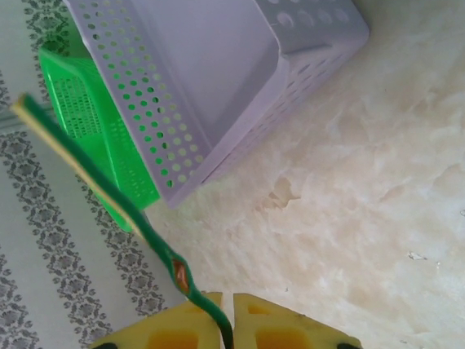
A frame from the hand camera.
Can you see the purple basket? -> yep
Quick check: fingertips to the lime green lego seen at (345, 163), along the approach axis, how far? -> I can't find the lime green lego in this picture.
